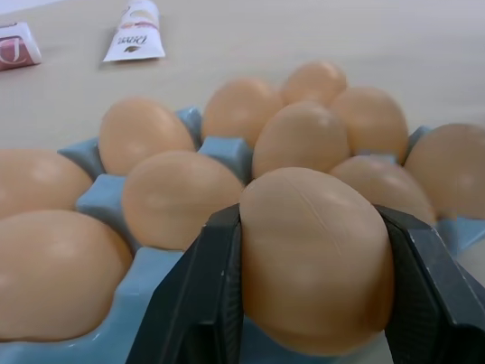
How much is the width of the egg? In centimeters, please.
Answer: Approximately 3.3 cm
